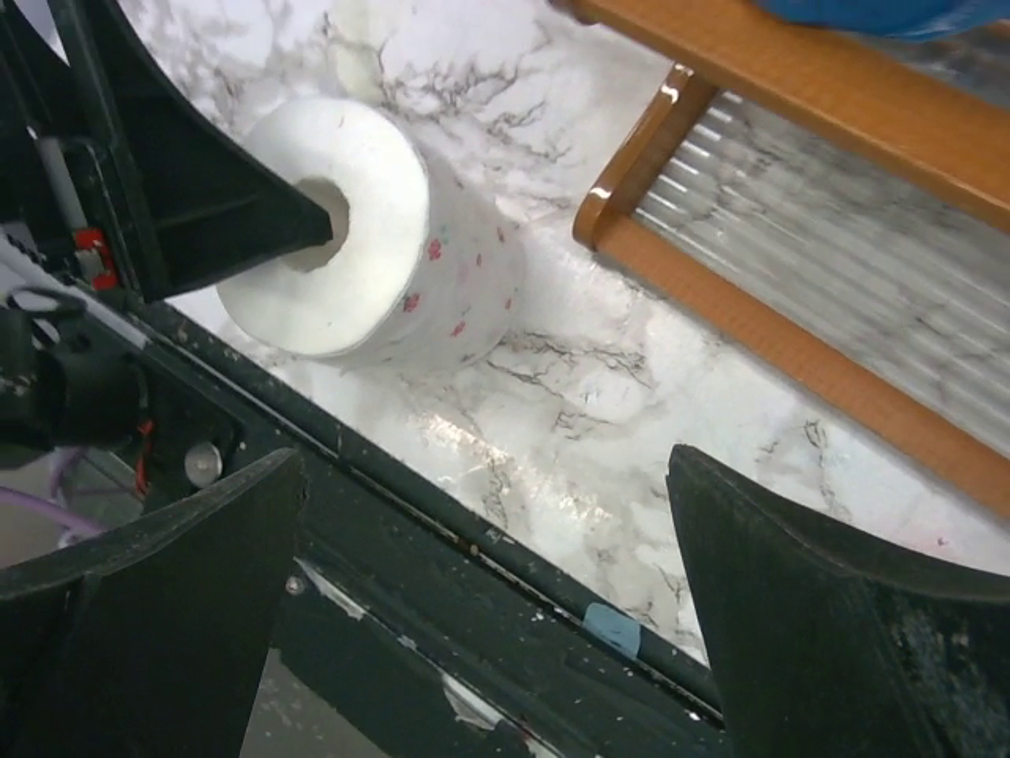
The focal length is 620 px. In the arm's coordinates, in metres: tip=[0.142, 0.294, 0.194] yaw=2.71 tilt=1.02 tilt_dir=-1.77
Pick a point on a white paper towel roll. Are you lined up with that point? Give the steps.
White paper towel roll: at (415, 280)
Where the gripper would land if it went straight down: (622, 453)
Offset right in the picture ≈ -0.058 m
Offset up in the picture ≈ 0.068 m
Picture right, in the arm's axes = (cos(yaw), sin(yaw)) = (cos(2.71), sin(2.71)) = (-0.908, 0.418)
Picture up, in the arm's axes = (-sin(yaw), cos(yaw)) = (-0.418, -0.908)
Move = offset right × picture right + offset up × picture up = -0.058 × (-0.908, 0.418) + 0.068 × (-0.418, -0.908) = (0.024, -0.086) m
New position = tip + move = (0.142, 0.294) + (0.024, -0.086) = (0.166, 0.208) m
Length of the move = √(0.024² + (-0.086)²) = 0.089 m
Lined up (within 0.02 m)? 0.089 ≥ 0.02, so no
